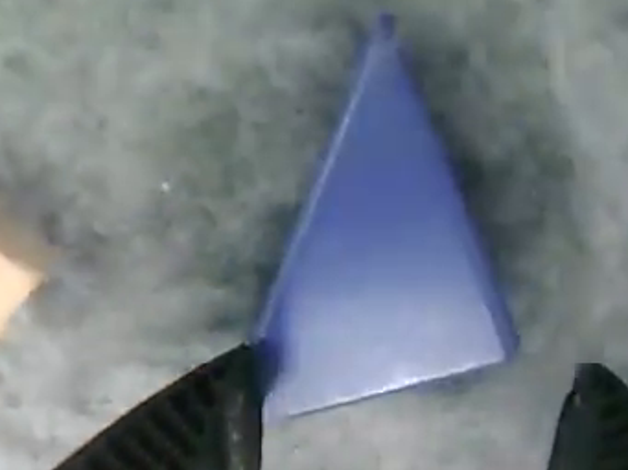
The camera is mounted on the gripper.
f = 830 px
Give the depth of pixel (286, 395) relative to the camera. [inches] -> 4.9 inches, roughly.
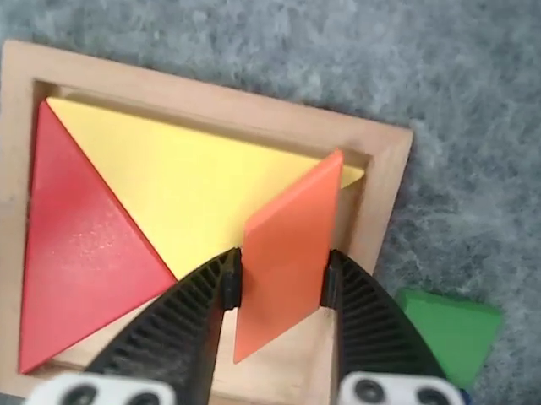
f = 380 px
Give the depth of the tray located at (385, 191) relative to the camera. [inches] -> 4.7 inches, roughly.
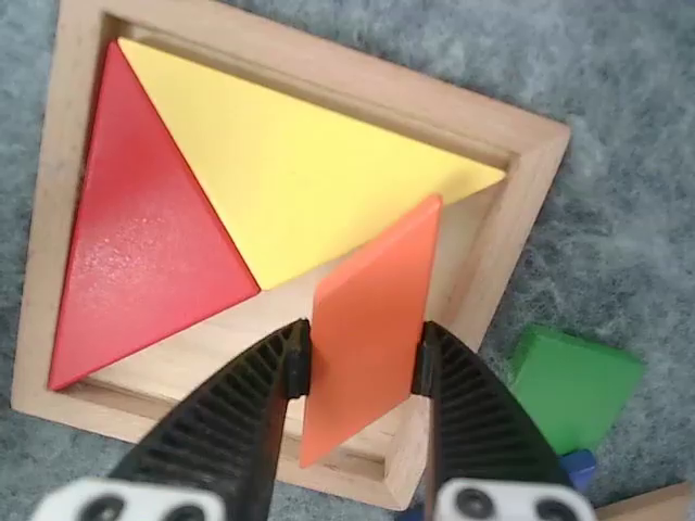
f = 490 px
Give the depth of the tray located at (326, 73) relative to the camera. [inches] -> 4.7 inches, roughly.
